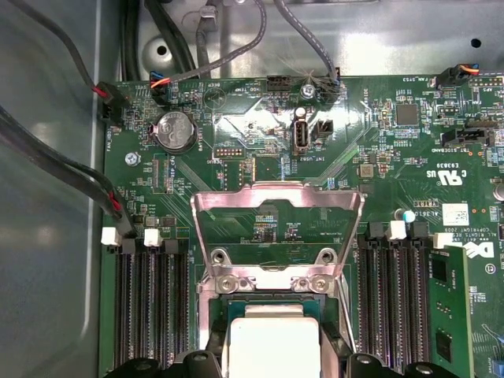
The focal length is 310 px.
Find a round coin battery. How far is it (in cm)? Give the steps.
Position in the image: (177, 130)
Edges: (160, 116), (191, 147)
Apparent size = sqrt((191 - 160)**2 + (147 - 116)**2) = 44 px
Real size ~ 2.3 cm
Distance = focal length * real size / apparent size = 310 * 2.3 / 44 = 16.2 cm
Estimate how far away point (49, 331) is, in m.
0.128
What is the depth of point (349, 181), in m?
0.162
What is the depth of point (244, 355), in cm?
13.8
